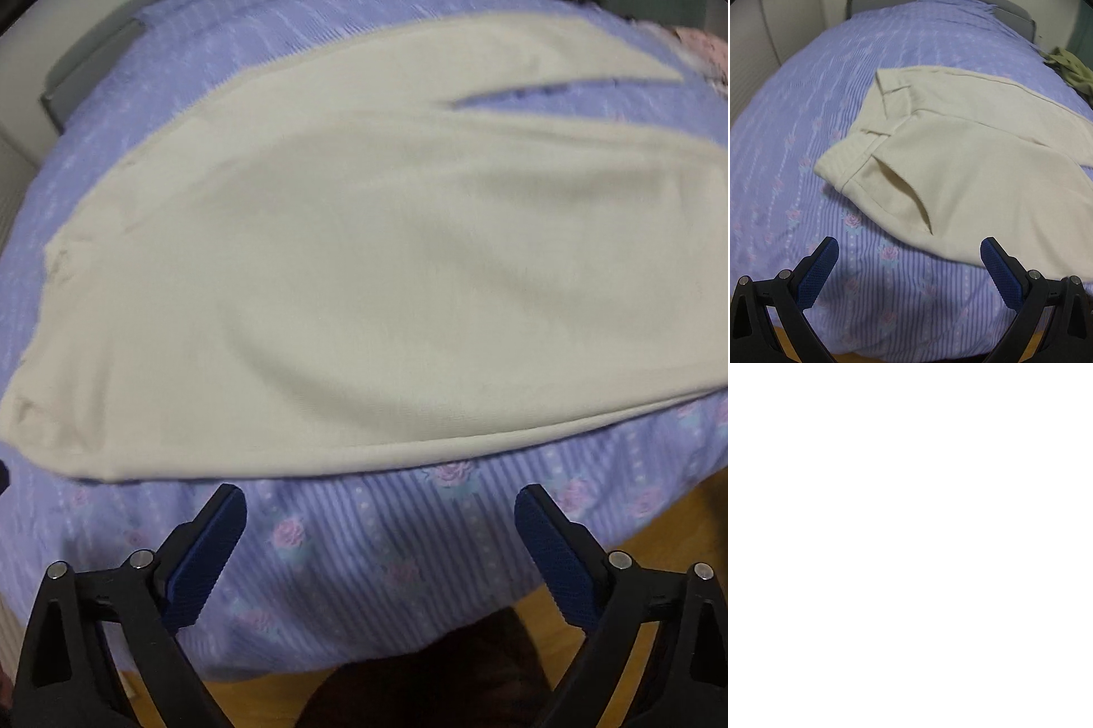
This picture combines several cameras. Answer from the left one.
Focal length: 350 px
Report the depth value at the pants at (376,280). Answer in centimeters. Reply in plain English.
The distance from the camera to the pants at (376,280) is 18.6 cm.
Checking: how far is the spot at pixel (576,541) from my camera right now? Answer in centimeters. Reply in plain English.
From where the picture was taken, the spot at pixel (576,541) is about 7.0 cm away.
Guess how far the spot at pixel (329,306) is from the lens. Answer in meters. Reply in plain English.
The camera is separated from the spot at pixel (329,306) by 0.189 m.
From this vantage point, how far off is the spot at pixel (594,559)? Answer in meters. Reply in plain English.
The spot at pixel (594,559) has a depth from the camera of 0.061 m.
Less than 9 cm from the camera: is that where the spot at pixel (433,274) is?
No
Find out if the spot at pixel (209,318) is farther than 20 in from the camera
No
